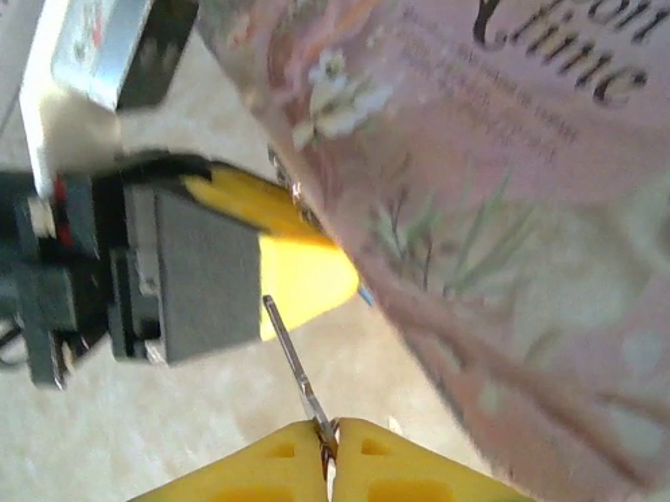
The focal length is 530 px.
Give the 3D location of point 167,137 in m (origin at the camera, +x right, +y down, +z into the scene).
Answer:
(-0.131, -0.088, 0.407)

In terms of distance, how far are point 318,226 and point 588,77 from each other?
0.091 metres

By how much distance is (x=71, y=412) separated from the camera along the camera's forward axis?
14.50 inches

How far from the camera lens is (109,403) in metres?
0.347

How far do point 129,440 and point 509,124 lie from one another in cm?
29.6

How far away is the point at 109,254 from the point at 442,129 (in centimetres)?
10.9

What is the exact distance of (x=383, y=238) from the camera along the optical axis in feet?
0.493

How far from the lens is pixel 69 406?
371 millimetres

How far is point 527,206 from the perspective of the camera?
0.415ft

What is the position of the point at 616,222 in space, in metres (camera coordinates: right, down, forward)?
(0.059, -0.006, 0.112)

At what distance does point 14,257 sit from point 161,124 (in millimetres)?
266

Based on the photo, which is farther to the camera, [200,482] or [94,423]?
[94,423]

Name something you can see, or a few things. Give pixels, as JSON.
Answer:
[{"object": "key", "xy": [293, 360]}]

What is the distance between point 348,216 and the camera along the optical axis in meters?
0.161

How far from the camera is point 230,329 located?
0.169 meters

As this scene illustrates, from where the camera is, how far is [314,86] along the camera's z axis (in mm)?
187

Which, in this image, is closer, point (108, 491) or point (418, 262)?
point (418, 262)

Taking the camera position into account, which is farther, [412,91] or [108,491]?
[108,491]
